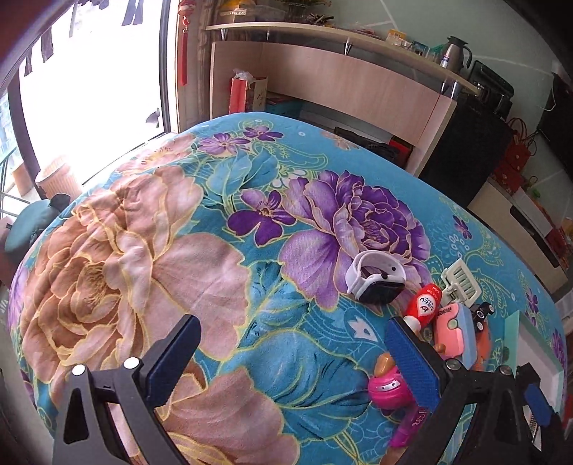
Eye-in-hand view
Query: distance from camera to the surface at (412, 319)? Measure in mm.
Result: 161 millimeters
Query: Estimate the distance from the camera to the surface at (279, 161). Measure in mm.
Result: 283 millimeters
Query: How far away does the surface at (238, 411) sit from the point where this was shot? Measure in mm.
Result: 113 millimeters
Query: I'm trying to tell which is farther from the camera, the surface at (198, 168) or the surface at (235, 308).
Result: the surface at (198, 168)
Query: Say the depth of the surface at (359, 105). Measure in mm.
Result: 1091 millimeters
